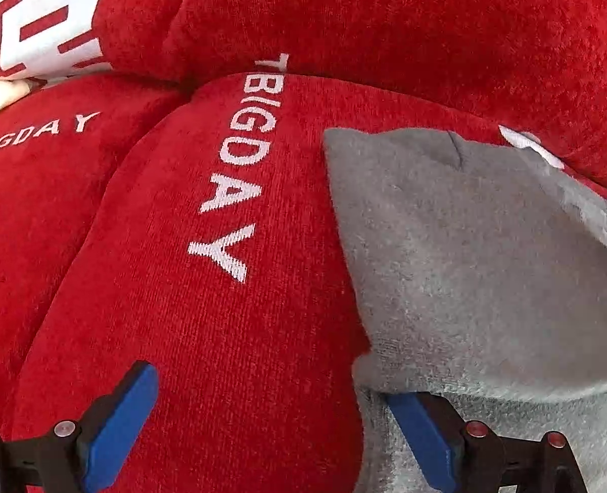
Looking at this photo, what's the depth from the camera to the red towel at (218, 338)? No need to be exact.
0.13 meters.
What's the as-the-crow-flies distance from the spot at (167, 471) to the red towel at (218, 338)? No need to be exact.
0.07 meters.
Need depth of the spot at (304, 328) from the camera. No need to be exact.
0.13 meters.
